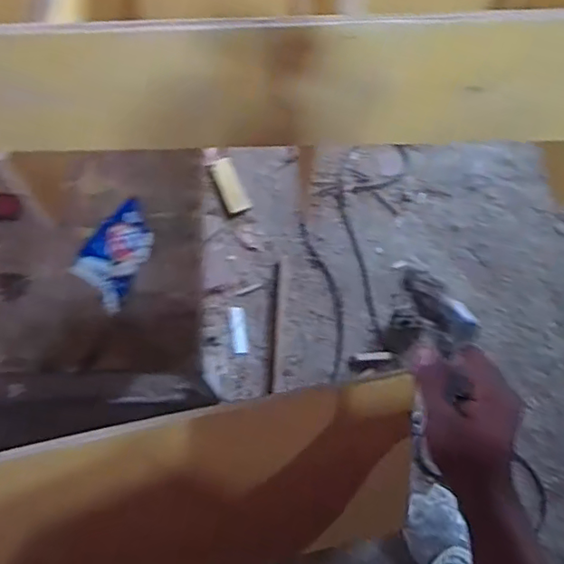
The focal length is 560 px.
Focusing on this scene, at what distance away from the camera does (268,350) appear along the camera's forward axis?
1713 mm

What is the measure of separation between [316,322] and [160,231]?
0.954 metres

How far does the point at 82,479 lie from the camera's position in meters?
0.494

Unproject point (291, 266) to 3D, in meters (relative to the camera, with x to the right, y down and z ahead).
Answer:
(0.025, -0.050, 1.776)

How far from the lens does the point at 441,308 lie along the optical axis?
42.1 centimetres

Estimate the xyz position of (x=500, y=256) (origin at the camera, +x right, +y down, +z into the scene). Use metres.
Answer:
(0.703, -0.085, 1.873)

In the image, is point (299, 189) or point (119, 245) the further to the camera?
point (299, 189)

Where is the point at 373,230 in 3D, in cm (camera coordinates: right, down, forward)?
(30.1, -17.4, 188.8)

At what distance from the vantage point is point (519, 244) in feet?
6.113

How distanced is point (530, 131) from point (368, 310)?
109.6cm

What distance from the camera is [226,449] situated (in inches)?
20.80

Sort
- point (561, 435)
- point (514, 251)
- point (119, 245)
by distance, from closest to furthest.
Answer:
point (119, 245) < point (561, 435) < point (514, 251)

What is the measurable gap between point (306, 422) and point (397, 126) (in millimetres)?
346

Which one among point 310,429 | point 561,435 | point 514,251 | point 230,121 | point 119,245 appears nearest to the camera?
point 310,429

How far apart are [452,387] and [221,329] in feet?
4.038

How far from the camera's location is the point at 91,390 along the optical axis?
1.570m

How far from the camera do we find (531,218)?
1.864m

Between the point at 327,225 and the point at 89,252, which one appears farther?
the point at 327,225

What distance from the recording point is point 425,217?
192.5 cm

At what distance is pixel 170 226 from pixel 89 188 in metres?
0.176

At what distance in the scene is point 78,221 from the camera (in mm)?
918

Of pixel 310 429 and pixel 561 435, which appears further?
pixel 561 435

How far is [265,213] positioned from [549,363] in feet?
3.216
